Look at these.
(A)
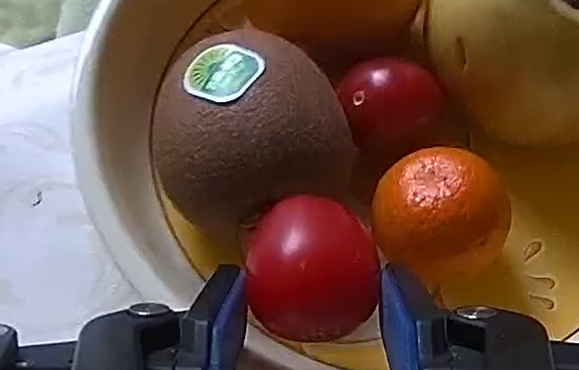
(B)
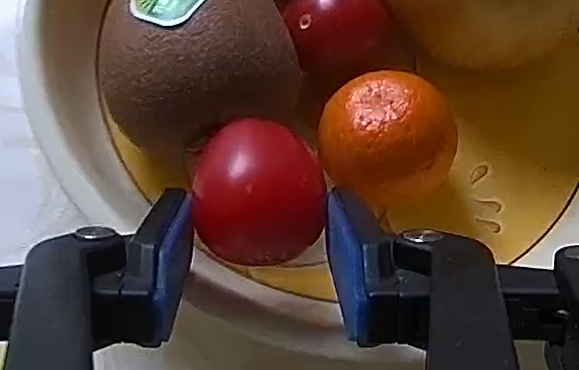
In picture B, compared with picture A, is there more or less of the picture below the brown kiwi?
more
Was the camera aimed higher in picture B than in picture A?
no
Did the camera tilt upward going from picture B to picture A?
yes
